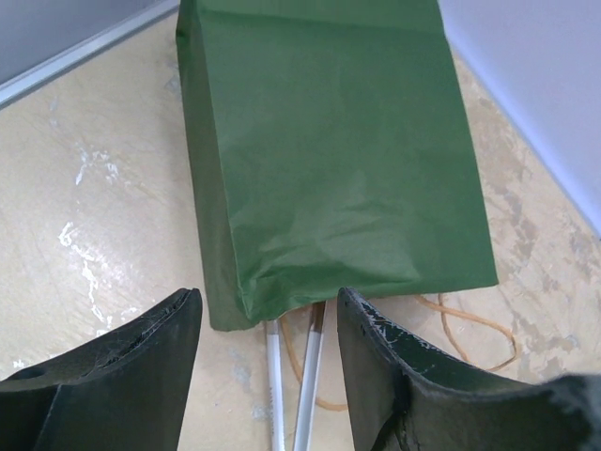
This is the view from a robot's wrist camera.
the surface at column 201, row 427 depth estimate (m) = 0.32
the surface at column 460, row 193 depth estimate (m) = 0.31
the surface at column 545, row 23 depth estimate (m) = 0.45
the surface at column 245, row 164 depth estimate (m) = 0.26
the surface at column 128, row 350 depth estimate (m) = 0.08
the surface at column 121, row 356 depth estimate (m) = 0.08
